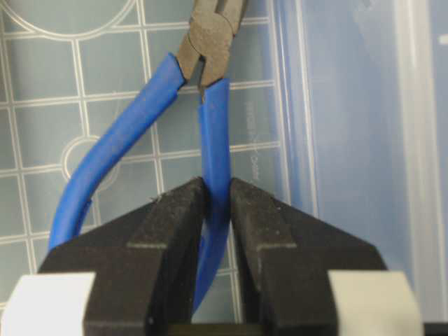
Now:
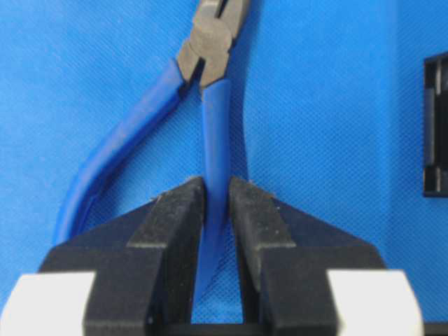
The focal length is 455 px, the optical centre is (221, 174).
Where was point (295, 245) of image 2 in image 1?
on the gripper
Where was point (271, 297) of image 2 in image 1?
on the gripper
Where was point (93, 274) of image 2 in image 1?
on the gripper
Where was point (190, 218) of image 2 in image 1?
on the gripper
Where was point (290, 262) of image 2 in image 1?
on the gripper
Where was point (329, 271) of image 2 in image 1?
on the gripper
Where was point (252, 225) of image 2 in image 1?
on the gripper
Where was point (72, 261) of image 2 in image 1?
on the gripper
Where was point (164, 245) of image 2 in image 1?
on the gripper
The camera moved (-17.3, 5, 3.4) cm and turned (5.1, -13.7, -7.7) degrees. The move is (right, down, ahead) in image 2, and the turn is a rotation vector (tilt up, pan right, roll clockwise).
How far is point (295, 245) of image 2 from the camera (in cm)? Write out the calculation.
Same point in image 1: it moves with the camera, so can't triangulate
Depth by eye ≈ 8.9 cm
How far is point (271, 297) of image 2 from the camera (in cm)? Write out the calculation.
Same point in image 1: it moves with the camera, so can't triangulate
Depth by eye ≈ 7.0 cm
